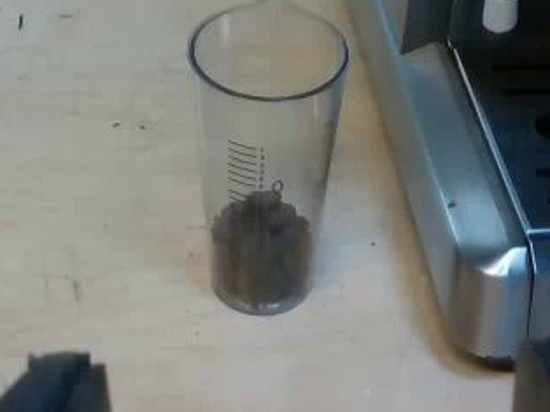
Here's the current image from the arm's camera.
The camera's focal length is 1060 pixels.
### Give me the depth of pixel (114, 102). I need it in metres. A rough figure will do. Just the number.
0.50

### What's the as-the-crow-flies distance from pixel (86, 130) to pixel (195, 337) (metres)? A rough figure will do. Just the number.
0.13

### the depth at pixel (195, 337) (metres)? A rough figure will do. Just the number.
0.40

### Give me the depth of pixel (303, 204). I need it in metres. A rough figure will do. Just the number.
0.37

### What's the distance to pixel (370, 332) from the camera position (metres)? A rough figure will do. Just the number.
0.41

